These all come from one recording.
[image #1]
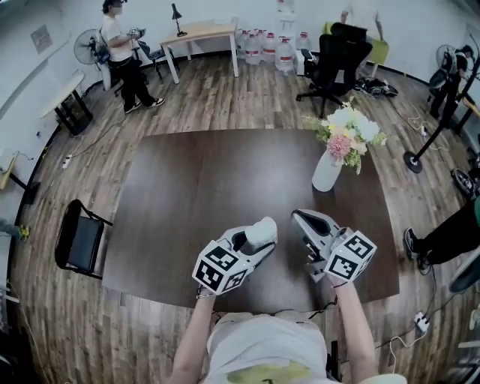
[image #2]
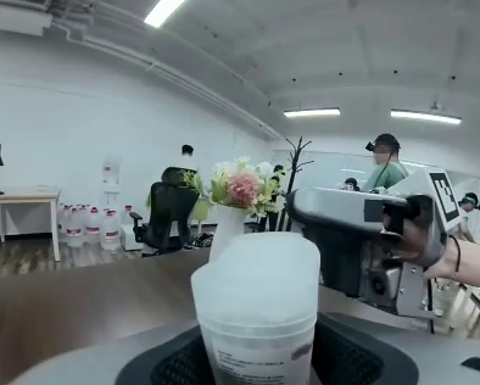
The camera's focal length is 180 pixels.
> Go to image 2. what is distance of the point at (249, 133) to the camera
About 4.75 m.
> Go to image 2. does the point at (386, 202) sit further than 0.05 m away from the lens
Yes.
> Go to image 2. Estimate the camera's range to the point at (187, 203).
About 1.74 m.
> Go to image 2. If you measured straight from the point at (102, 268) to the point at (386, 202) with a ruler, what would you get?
About 0.65 m.
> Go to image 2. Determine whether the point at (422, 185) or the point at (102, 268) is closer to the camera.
The point at (422, 185).
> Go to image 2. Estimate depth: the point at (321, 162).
About 4.31 m.
